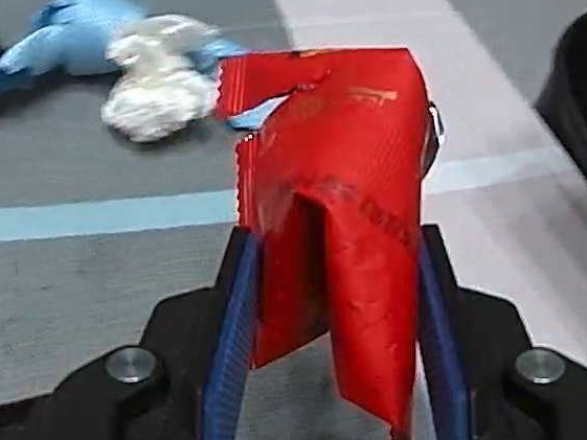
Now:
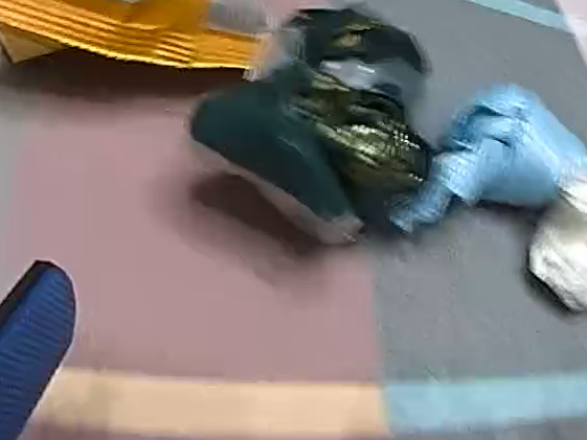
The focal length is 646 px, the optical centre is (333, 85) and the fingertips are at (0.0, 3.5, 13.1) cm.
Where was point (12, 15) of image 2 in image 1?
out of view
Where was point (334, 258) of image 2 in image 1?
out of view
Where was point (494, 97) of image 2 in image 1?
out of view
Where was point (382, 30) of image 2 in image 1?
out of view
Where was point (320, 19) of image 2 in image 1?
out of view
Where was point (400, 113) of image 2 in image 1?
out of view
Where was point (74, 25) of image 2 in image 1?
out of view
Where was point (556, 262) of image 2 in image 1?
[116, 107]
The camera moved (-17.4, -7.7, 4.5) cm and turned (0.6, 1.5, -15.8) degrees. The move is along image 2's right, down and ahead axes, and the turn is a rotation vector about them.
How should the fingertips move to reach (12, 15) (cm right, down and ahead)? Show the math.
Same point in image 1: out of view, so can't triangulate
Depth ≈ 16.2 cm
Right of the camera ≈ -8.9 cm
Down from the camera ≈ -1.9 cm
Offset = (right, down, depth) - fingertips = (-8.9, -1.9, 16.2) - (0.0, 3.5, 13.1) = (-8.9, -5.4, 3.1) cm
Would the fingertips close on that exact spot? no
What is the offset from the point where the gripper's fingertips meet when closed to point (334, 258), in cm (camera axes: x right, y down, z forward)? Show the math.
Same point in image 1: out of view, so can't triangulate
Depth ≈ 19.6 cm
Right of the camera ≈ 0.0 cm
Down from the camera ≈ 5.4 cm
Offset = (right, down, depth) - fingertips = (0.0, 5.4, 19.6) - (0.0, 3.5, 13.1) = (0.0, 1.9, 6.5) cm
Would the fingertips close on that exact spot? no
